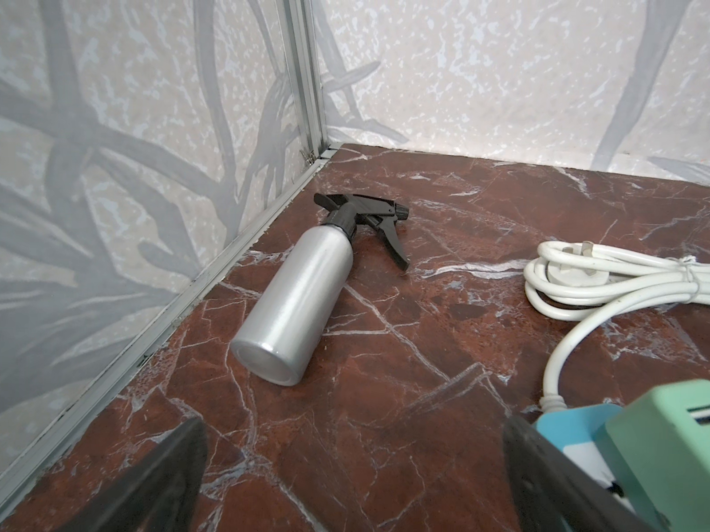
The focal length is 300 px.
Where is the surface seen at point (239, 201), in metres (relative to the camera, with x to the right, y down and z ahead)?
(-0.150, -0.078, 0.386)

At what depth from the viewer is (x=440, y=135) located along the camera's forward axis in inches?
16.74

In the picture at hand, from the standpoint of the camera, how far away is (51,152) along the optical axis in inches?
8.37

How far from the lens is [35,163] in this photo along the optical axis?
0.678 ft

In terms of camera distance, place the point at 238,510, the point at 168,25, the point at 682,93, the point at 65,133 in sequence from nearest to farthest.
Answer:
the point at 238,510
the point at 65,133
the point at 168,25
the point at 682,93

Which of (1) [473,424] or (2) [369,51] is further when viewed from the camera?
(2) [369,51]

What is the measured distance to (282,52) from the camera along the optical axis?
0.397 metres

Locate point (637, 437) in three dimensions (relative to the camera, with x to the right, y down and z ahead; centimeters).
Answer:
(10.6, 6.0, 11.2)

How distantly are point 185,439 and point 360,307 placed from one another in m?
0.162

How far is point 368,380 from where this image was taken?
0.644ft

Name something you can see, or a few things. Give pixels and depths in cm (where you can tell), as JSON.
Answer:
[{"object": "silver spray bottle", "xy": [299, 299], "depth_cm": 19.4}, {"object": "bundled white cable", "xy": [621, 280]}, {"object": "blue power strip", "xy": [576, 428], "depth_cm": 13.8}]

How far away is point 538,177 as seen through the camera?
342 millimetres

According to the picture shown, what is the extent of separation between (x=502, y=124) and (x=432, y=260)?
0.240 m

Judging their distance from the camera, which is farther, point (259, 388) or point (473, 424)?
point (259, 388)

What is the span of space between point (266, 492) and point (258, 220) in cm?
30.9

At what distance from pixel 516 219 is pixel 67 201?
1.263 ft

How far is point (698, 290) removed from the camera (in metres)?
0.193

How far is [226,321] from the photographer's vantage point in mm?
238
